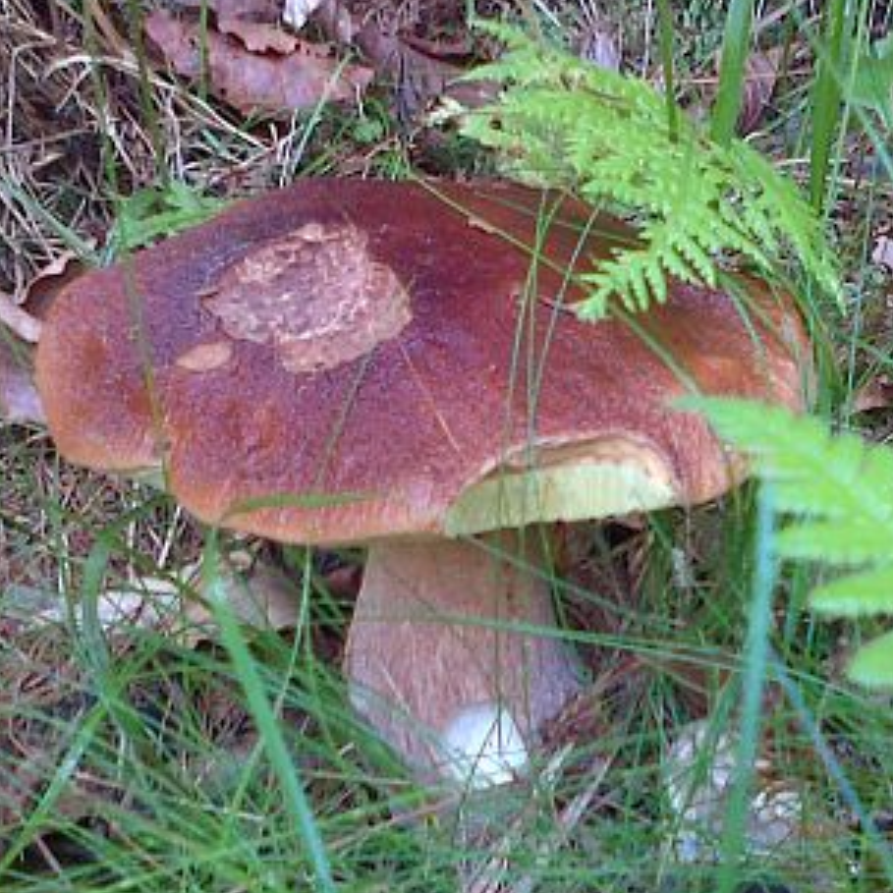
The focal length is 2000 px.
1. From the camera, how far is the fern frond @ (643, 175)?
46.9 centimeters
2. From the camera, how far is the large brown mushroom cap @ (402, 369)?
43.6 centimeters
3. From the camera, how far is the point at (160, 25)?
66.6 centimeters
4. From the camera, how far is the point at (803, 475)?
30.6 centimeters
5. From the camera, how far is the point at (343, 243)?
47.2 centimeters
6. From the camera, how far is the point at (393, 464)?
42.5 centimeters
